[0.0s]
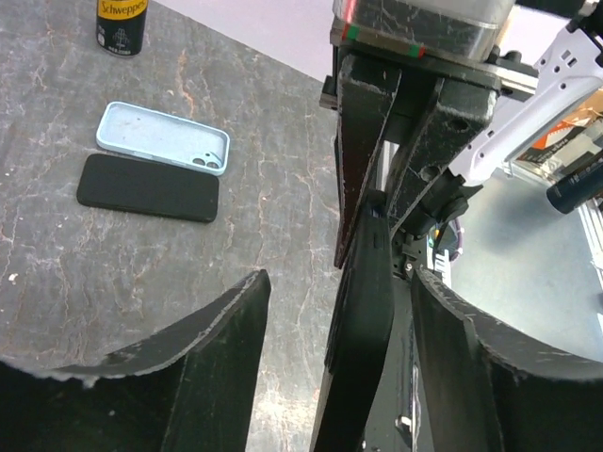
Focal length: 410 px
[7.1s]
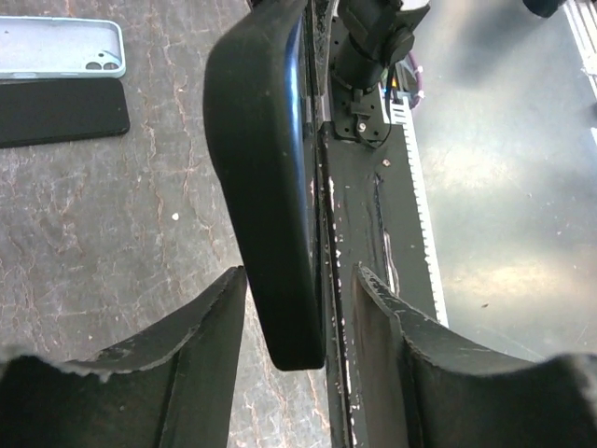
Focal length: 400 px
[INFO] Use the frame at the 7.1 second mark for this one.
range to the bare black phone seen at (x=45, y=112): 41.2 cm
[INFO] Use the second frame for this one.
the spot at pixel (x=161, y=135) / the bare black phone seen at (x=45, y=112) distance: 11.5 cm
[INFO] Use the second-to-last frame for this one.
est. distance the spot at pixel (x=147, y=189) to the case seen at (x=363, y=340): 44.3 cm
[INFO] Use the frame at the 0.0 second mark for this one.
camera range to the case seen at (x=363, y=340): 10.0 cm
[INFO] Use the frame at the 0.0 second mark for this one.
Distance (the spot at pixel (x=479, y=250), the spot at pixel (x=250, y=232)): 39.0 cm
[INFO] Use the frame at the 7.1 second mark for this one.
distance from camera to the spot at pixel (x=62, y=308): 36.0 cm
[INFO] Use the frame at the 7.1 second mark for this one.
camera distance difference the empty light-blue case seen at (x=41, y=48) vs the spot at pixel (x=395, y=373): 36.6 cm
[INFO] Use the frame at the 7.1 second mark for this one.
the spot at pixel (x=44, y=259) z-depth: 36.9 cm
